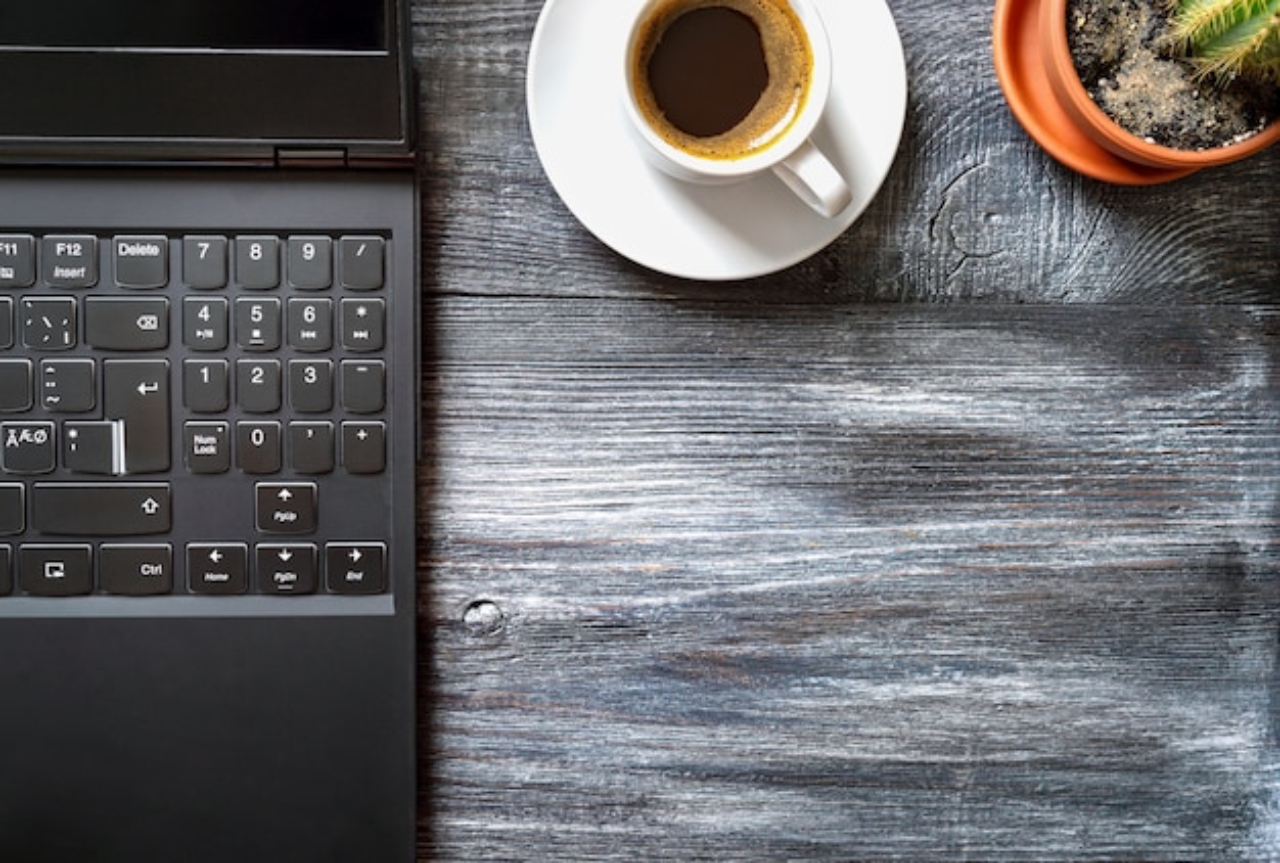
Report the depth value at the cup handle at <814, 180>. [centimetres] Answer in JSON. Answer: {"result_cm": 56.7}
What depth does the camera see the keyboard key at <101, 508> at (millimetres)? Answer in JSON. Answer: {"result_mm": 585}
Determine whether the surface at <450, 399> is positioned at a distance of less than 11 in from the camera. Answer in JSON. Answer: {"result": false}
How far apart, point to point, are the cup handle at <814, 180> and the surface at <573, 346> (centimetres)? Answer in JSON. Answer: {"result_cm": 10.3}
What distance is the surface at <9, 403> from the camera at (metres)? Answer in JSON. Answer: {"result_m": 0.582}
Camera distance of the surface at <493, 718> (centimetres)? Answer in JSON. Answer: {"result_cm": 62.6}
